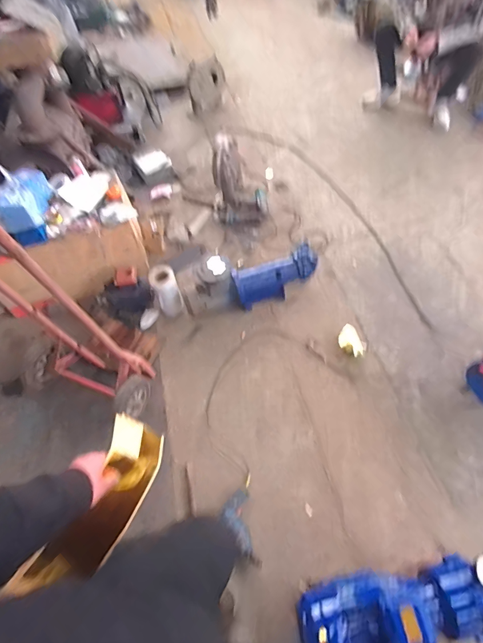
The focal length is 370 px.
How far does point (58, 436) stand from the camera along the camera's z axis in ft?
5.54

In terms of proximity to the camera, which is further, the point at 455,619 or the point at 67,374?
the point at 67,374

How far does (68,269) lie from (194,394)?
83.2 centimetres

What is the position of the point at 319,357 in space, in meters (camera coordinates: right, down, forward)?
(0.367, 0.170, 1.696)

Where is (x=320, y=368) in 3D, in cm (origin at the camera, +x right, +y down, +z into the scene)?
(36.8, 22.2, 168.5)

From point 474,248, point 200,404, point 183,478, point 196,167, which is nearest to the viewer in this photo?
point 183,478

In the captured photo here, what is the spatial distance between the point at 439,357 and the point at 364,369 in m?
0.34

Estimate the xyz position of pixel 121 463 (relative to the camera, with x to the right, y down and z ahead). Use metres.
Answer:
(-0.244, 0.289, 0.741)

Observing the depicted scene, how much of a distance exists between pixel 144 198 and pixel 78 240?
79.1 centimetres

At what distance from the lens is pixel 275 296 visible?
185.4 cm

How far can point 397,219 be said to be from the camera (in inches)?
86.15

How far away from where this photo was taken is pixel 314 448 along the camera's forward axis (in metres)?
1.51

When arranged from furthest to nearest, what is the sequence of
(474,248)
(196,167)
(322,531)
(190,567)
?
(196,167)
(474,248)
(322,531)
(190,567)

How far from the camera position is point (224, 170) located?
6.874 feet

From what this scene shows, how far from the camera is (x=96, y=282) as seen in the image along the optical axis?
1952 mm

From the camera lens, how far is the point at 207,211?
2230 millimetres

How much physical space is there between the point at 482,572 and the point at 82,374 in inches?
65.62

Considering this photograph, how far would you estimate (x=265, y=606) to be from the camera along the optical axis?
1238 millimetres

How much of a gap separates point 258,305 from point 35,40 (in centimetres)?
157.1

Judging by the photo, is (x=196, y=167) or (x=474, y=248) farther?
(x=196, y=167)

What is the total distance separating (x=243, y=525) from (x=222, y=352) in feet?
2.48

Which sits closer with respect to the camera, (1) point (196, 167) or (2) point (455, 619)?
(2) point (455, 619)

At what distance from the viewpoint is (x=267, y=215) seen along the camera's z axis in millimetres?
2210
